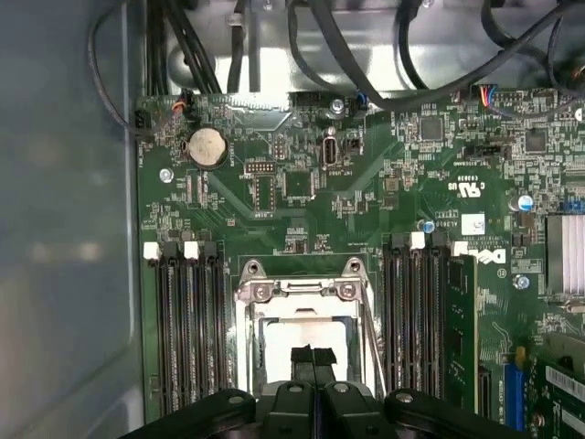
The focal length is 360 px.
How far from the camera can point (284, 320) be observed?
19.4 centimetres

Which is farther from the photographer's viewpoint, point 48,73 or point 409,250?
point 409,250

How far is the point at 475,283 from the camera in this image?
0.167 metres

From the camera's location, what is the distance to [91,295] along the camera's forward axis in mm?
157

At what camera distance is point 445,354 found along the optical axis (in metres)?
0.196

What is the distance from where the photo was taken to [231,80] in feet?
0.698

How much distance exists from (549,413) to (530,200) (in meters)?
0.105

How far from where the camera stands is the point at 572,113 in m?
0.199

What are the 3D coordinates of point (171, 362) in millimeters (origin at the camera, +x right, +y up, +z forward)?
(-67, -77, 200)

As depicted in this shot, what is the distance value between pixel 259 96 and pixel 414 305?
14.3 centimetres

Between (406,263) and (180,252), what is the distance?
121mm

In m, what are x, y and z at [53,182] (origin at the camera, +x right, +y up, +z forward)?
(-0.089, 0.015, 0.133)

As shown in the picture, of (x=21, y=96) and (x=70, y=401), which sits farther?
(x=70, y=401)

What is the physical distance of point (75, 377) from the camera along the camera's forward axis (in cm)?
14.4

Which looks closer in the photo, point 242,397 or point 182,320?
point 242,397

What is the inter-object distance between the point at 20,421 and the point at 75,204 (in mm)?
78

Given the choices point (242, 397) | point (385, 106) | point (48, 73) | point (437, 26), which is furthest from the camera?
point (437, 26)

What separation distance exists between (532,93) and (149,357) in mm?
259

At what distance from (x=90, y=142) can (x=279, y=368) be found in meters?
0.143

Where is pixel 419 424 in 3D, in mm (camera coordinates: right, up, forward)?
(35, -56, 100)

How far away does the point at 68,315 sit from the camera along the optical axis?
0.460ft

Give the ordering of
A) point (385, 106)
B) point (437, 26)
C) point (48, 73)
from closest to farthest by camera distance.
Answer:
point (48, 73)
point (385, 106)
point (437, 26)

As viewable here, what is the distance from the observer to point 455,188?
0.200 metres
